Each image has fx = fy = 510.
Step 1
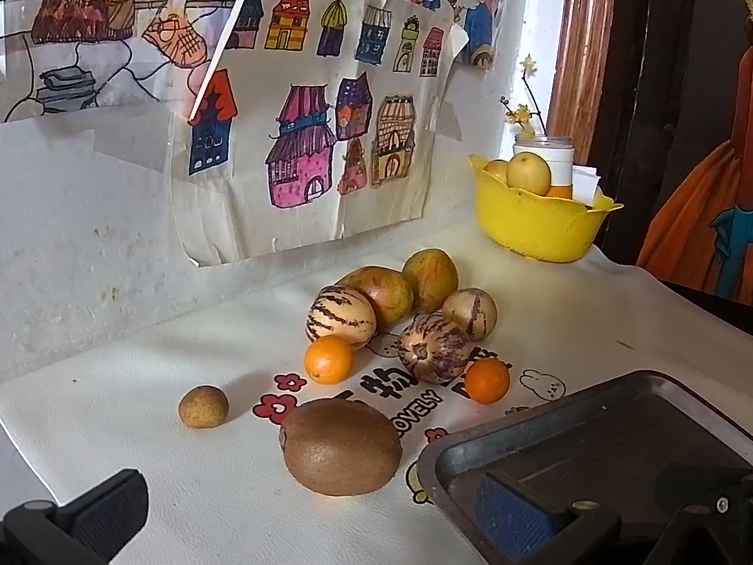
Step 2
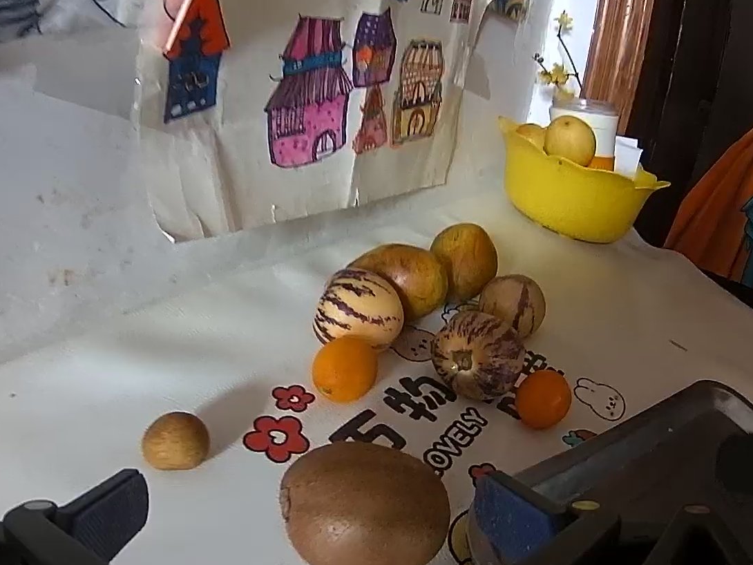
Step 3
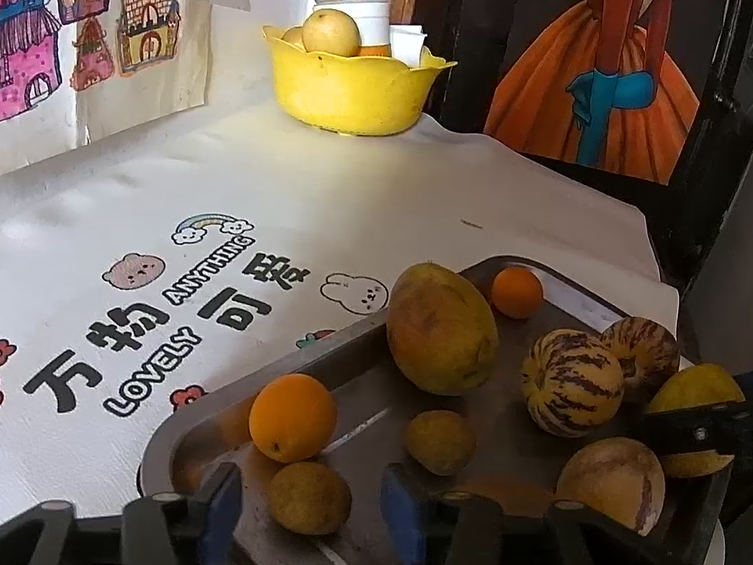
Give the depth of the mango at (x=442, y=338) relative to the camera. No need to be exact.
Approximately 22 cm.
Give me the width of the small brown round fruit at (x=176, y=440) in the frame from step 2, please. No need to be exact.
About 3 cm.
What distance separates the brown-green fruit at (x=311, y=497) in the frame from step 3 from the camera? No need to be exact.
It's 17 cm away.
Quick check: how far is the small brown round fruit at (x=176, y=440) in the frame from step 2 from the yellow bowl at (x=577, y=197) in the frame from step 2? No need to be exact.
Around 48 cm, point to point.
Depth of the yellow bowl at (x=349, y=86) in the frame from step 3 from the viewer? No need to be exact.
Roughly 46 cm from the viewpoint.
